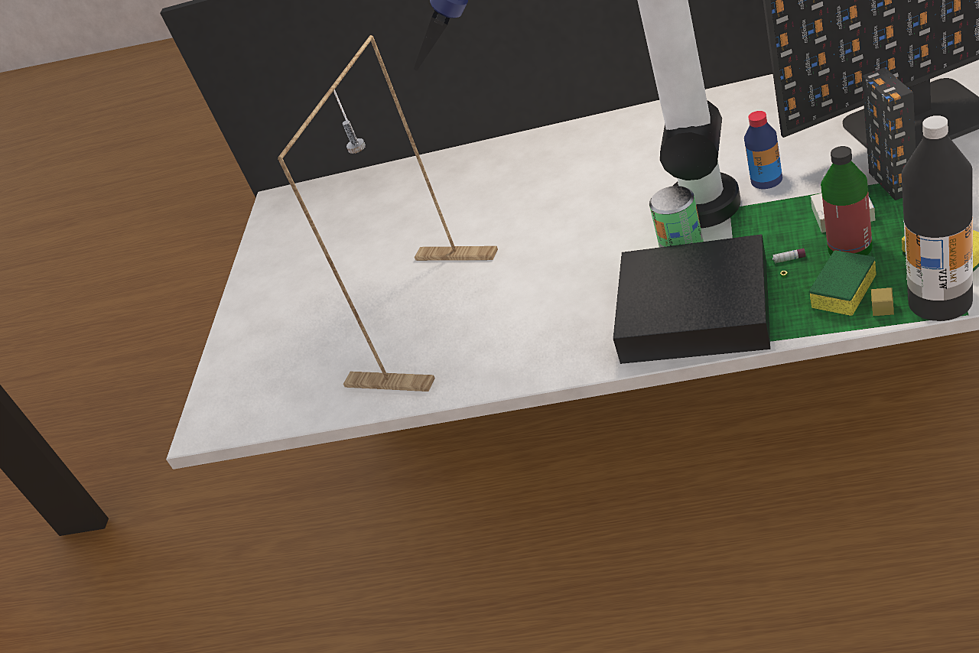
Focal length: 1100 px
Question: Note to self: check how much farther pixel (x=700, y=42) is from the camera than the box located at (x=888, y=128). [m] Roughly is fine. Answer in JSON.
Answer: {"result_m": 0.4}

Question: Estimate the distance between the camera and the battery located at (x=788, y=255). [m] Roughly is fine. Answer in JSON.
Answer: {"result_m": 1.8}

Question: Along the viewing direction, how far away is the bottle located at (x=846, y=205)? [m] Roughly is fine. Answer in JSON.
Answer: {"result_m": 1.7}

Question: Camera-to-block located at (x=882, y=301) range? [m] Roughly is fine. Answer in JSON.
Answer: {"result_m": 1.6}

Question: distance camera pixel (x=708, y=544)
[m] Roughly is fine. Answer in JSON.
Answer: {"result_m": 2.3}

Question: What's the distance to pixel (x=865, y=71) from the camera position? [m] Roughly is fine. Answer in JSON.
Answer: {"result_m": 1.8}

